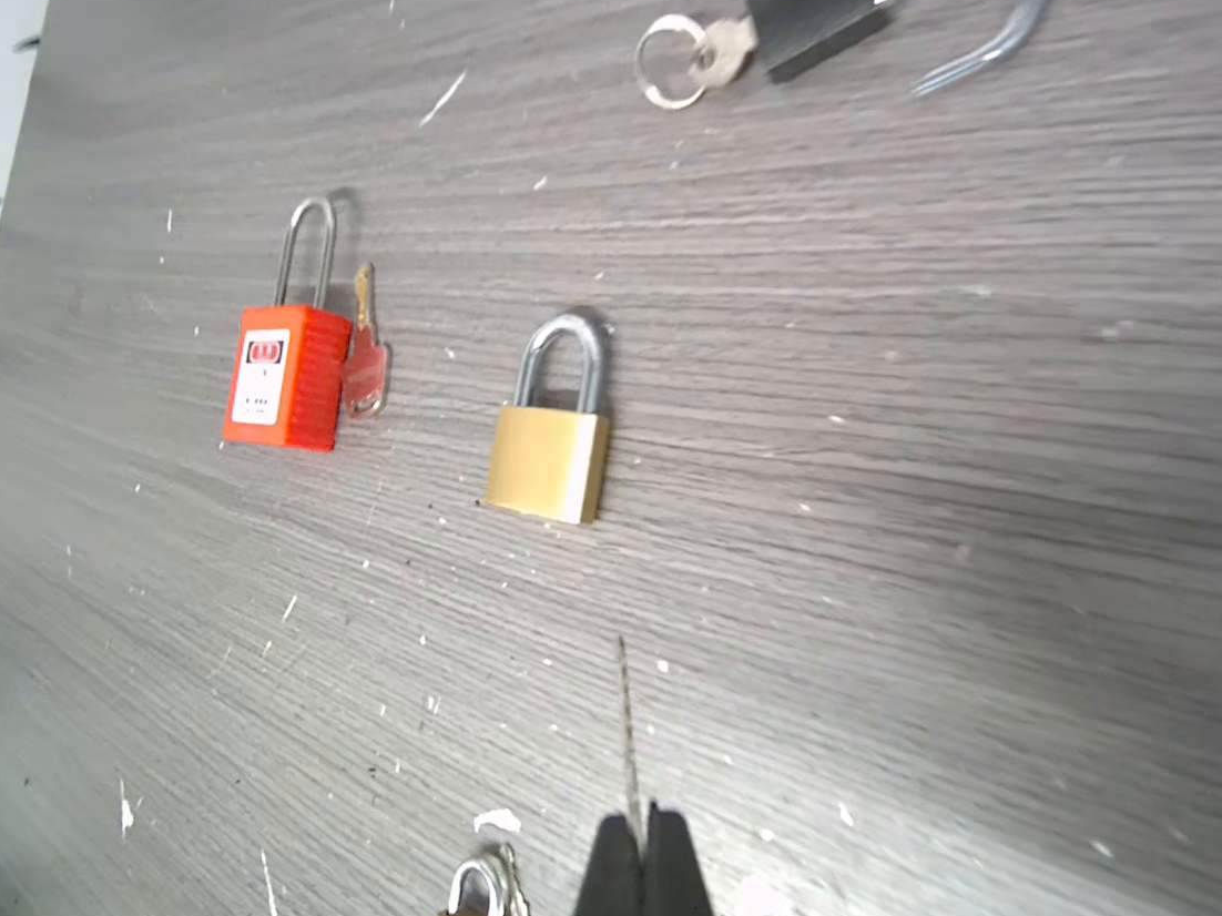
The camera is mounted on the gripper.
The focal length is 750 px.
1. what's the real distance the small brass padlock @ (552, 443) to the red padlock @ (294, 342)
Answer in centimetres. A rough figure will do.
11 centimeters
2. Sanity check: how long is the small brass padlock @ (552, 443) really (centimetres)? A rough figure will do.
5 centimeters
